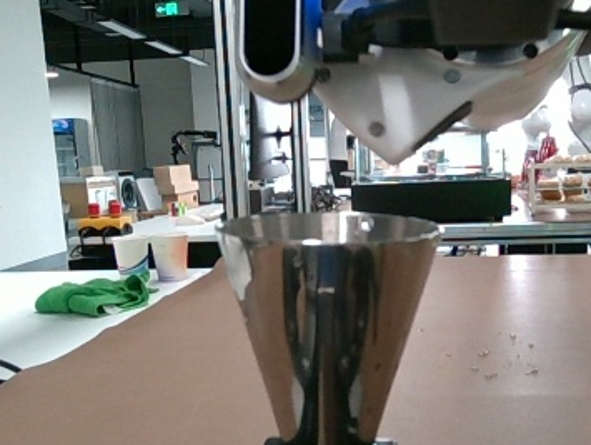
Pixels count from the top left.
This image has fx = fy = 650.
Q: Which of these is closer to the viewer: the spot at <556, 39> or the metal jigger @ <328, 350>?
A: The metal jigger @ <328, 350>
